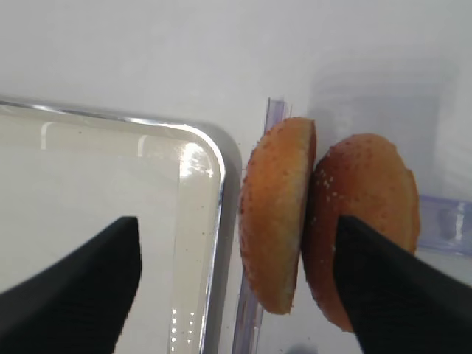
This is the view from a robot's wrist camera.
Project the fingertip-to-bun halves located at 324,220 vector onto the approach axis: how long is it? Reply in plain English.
That'd be 3.2 cm.
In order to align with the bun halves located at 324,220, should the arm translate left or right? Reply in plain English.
Right, as far as I can tell.
